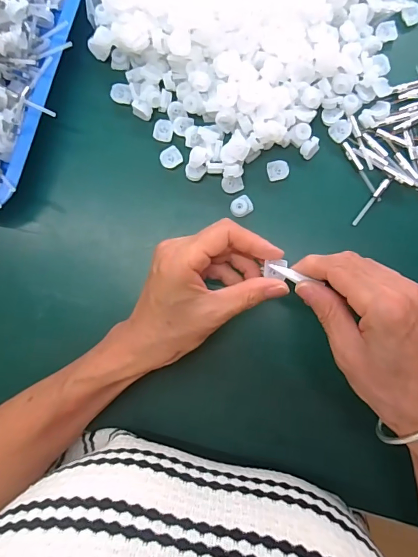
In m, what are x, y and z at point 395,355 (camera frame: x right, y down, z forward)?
(0.108, 0.044, 0.229)

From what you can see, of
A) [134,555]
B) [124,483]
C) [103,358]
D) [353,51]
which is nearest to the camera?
[134,555]

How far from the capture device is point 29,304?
1.203 feet

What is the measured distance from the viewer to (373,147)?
0.34 metres

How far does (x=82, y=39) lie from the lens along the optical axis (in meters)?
0.36

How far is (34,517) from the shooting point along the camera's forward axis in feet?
0.78

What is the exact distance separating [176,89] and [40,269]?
20.0cm

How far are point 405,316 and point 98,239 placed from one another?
0.852 ft

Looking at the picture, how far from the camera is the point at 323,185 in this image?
35.1cm

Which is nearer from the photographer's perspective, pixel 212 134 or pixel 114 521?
pixel 114 521

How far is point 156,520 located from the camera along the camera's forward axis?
23.1 centimetres

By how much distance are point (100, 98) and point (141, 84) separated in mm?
41

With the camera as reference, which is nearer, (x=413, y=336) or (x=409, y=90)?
(x=413, y=336)

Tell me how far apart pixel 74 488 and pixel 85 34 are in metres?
0.36

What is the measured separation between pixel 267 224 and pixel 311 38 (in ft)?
0.54

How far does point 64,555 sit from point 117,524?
27 mm

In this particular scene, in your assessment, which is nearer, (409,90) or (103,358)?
(103,358)

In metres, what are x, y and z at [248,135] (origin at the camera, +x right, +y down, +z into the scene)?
(0.034, -0.122, 0.337)

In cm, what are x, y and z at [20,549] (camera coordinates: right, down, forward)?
(-9.5, 13.7, 21.9)

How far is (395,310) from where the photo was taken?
225 mm

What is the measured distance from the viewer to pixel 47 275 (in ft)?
1.21

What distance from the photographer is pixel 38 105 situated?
34.5 cm

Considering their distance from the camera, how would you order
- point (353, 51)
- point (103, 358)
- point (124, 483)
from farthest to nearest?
point (353, 51) > point (103, 358) > point (124, 483)
